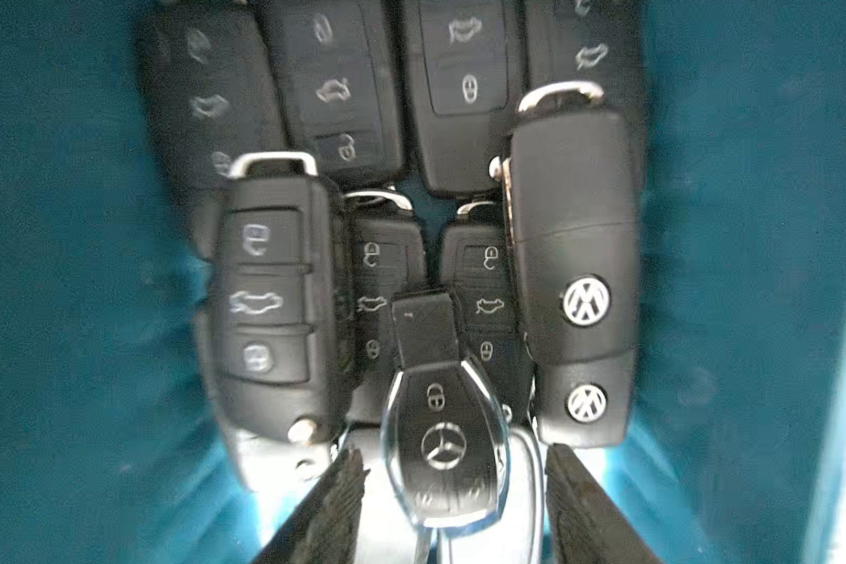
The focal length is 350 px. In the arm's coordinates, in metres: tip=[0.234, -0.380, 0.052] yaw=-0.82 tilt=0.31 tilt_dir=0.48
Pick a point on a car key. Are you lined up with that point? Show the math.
Car key: pixel (445, 449)
Spot straight below the gripper: (454, 472)
Gap right in the picture: about -0.002 m
Gap up in the picture: about 0.008 m
Picture right, in the arm's axes = (cos(yaw), sin(yaw)) = (cos(-0.82), sin(-0.82)) = (0.682, -0.731)
Picture up, in the arm's axes = (-sin(yaw), cos(yaw)) = (0.731, 0.682)
Move = gap right * picture right + gap up * picture up = -0.002 * (0.682, -0.731) + 0.008 * (0.731, 0.682) = (0.004, 0.007) m
New position = tip + move = (0.234, -0.380) + (0.004, 0.007) = (0.238, -0.373) m
Distance to move = sqrt(0.004^2 + 0.007^2) = 0.008 m
Lined up (within 0.02 m)? 0.008 < 0.02, so yes
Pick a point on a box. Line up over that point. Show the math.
Box: pixel (61, 255)
Spot straight below the gripper: (454, 472)
Gap right in the picture: about -0.087 m
Gap up in the picture: about 0.056 m
Picture right, in the arm's axes = (cos(yaw), sin(yaw)) = (cos(-0.82), sin(-0.82)) = (0.682, -0.731)
Picture up, in the arm's axes = (-sin(yaw), cos(yaw)) = (0.731, 0.682)
Move = gap right * picture right + gap up * picture up = -0.087 * (0.682, -0.731) + 0.056 * (0.731, 0.682) = (-0.018, 0.102) m
New position = tip + move = (0.234, -0.380) + (-0.018, 0.102) = (0.216, -0.278) m
Distance to move = sqrt((-0.018)^2 + 0.102^2) = 0.104 m
Lined up before moving (within 0.02 m)? 0.104 >= 0.02, so no
